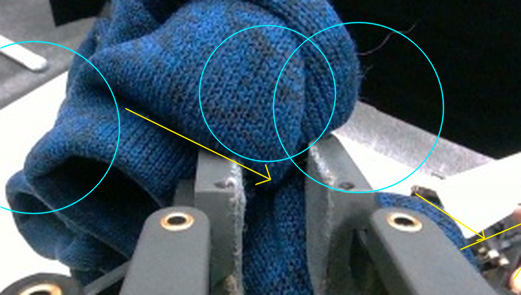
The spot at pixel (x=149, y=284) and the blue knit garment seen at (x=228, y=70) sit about 4.7 centimetres from each other.
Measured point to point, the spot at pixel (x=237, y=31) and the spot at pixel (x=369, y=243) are 5.0 centimetres apart.
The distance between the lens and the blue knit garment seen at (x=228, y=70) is 8.5 centimetres.
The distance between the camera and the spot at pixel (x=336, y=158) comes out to 9.1 centimetres.
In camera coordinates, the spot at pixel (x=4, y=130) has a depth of 42.7 centimetres.
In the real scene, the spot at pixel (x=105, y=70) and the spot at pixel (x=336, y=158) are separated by 5.7 centimetres, point to point.
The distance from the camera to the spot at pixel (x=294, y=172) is 10.9 centimetres.
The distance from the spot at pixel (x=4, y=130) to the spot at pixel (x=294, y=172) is 43.8 centimetres.
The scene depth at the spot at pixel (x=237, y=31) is 8.6 centimetres.
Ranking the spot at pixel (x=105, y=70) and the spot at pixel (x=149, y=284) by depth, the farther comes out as the spot at pixel (x=105, y=70).
